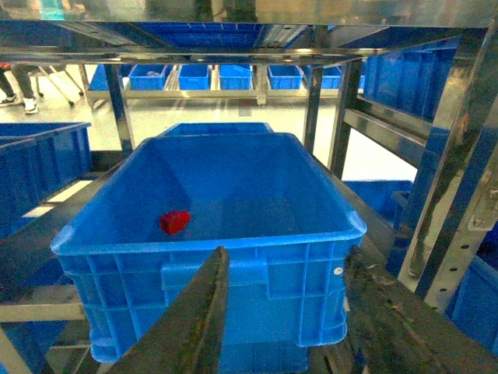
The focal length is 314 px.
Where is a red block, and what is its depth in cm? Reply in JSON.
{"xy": [175, 222], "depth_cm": 62.0}
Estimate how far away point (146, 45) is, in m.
0.546
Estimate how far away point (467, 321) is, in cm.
60.1
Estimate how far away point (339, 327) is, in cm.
38.0
